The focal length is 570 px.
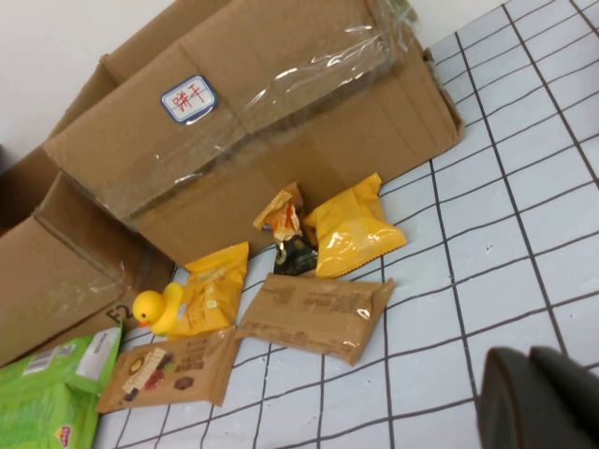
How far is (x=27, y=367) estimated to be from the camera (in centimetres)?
51.0

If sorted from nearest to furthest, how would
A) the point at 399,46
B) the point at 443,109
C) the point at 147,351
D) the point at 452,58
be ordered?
the point at 399,46, the point at 443,109, the point at 147,351, the point at 452,58

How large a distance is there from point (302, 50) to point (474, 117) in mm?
169

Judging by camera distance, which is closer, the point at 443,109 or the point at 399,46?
the point at 399,46

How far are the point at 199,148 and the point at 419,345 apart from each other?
0.720 ft

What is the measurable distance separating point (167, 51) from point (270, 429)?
0.867ft

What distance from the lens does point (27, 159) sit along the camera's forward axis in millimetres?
660

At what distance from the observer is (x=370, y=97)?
423 mm

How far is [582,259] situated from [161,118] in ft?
0.966

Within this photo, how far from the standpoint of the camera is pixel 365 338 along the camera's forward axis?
1.178 feet

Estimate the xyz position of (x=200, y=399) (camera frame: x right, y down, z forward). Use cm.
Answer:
(-6.8, 11.7, 40.7)

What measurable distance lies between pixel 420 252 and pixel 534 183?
88mm

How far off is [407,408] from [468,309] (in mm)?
71

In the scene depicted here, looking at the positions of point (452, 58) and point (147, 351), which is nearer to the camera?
point (147, 351)

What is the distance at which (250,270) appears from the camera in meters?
0.502

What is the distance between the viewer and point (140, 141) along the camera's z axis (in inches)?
16.88

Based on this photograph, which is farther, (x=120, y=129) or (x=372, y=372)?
(x=120, y=129)

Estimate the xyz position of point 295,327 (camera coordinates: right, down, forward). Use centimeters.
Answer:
(-0.1, 6.4, 39.4)

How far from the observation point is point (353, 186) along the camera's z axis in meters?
0.475

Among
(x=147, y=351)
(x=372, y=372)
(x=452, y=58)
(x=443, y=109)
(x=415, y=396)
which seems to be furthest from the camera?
(x=452, y=58)

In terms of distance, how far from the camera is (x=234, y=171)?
453 millimetres

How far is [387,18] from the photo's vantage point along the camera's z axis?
383 millimetres

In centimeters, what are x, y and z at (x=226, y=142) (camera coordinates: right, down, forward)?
(-5.4, -7.2, 43.4)
